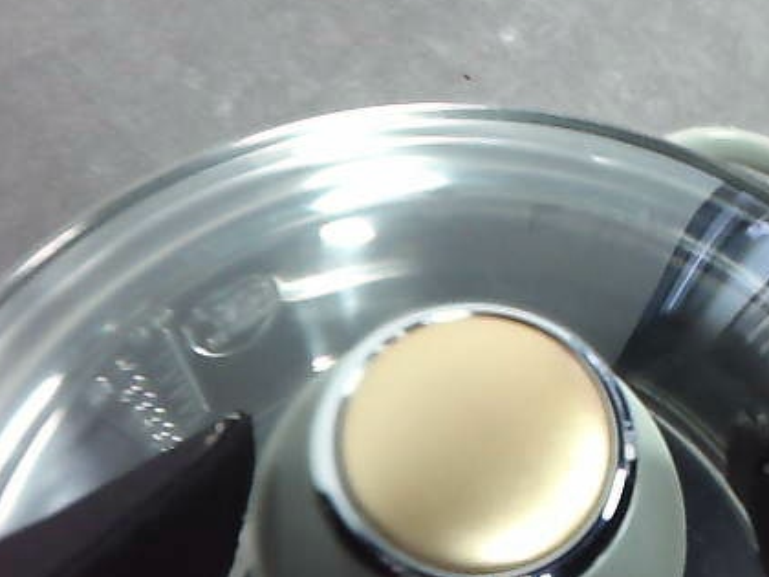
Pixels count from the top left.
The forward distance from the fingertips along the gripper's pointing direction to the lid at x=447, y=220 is 10.5 centimetres.
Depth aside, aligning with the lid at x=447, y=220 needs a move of 1.3 centimetres left and 0.3 centimetres up.
